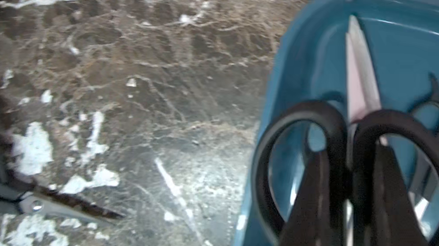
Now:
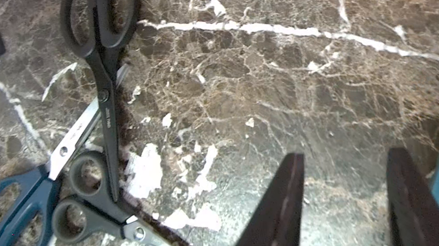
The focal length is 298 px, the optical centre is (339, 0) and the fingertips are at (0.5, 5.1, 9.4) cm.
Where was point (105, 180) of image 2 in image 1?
out of view
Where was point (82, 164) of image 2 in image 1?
out of view
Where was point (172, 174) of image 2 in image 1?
[62, 146]
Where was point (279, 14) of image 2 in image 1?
out of view
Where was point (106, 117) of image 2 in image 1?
out of view
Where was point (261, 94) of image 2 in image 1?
[138, 54]
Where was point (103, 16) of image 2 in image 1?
out of view
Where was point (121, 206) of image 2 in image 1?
[13, 186]
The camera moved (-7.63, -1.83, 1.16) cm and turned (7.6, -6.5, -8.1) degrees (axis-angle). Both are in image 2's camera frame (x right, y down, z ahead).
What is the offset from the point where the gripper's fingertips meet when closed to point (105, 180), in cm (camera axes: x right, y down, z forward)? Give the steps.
Match in image 1: out of view, so can't triangulate
Depth ≈ 23.0 cm
Right of the camera ≈ -18.2 cm
Down from the camera ≈ 13.1 cm
From the fingertips = (right, down, depth) - fingertips = (-18.2, 13.1, 23.0) - (0.5, 5.1, 9.4) = (-18.7, 8.0, 13.6) cm
Between the fingers? no
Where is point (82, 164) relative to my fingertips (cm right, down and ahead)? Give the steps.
Match in image 1: out of view, so can't triangulate
Depth ≈ 23.8 cm
Right of the camera ≈ -20.6 cm
Down from the camera ≈ 12.3 cm
From the fingertips = (right, down, depth) - fingertips = (-20.6, 12.3, 23.8) - (0.5, 5.1, 9.4) = (-21.1, 7.2, 14.4) cm
Between the fingers? no
